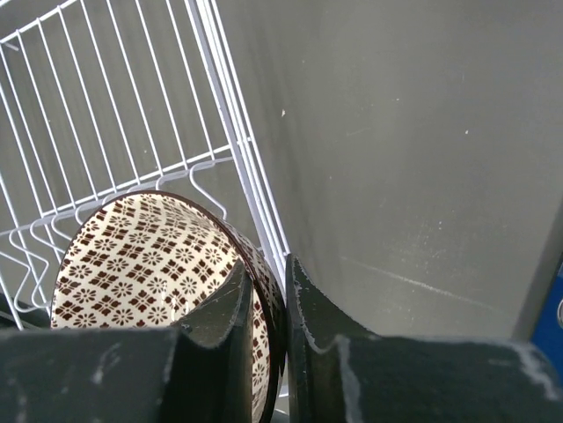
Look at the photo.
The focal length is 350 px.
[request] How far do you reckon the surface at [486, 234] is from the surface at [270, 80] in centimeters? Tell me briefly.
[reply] Around 24.8 centimeters.
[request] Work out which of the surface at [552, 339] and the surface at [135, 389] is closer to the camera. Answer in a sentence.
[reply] It looks like the surface at [135, 389] is nearer.
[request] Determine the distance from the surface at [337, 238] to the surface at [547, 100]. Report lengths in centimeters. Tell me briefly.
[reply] 21.6 centimeters or so.
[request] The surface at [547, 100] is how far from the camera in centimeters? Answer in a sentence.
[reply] It's 29.0 centimeters away.
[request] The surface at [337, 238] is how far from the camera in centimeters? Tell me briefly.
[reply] Around 33.9 centimeters.
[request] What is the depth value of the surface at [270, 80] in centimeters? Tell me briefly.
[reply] Depth: 33.8 centimeters.
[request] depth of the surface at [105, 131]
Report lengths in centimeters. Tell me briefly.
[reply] 38.1 centimeters.
